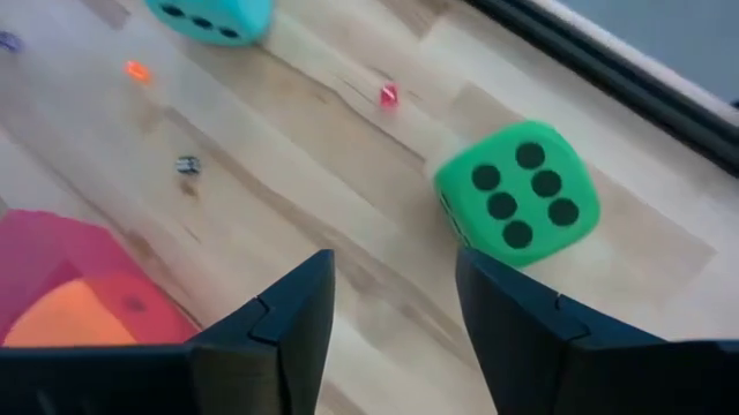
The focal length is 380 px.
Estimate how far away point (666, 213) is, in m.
0.28
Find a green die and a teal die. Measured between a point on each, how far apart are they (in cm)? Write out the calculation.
Green die: at (514, 185), depth ≈ 22.1 cm
Teal die: at (222, 22), depth ≈ 30.3 cm
Gap across the image ≈ 24.6 cm
Depth gap = 30.3 - 22.1 = 8.2 cm
Total distance = sqrt(gap across the image^2 + depth gap^2) = sqrt(24.6^2 + 8.2^2) = 25.9 cm
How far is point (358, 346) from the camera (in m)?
0.30
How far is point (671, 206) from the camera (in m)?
0.28
